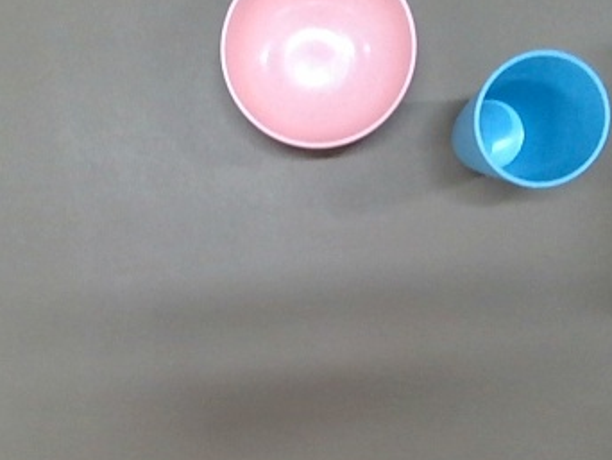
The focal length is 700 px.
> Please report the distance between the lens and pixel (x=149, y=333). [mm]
It's roughly 542 mm from the lens.
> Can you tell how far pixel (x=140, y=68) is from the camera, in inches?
21.1 in.
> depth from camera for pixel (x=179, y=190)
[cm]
It's about 54.0 cm away.
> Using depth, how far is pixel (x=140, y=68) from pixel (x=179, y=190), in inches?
Close to 3.9 in.
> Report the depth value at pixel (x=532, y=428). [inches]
Roughly 22.1 in.
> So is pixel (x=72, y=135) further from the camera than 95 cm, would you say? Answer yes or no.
no
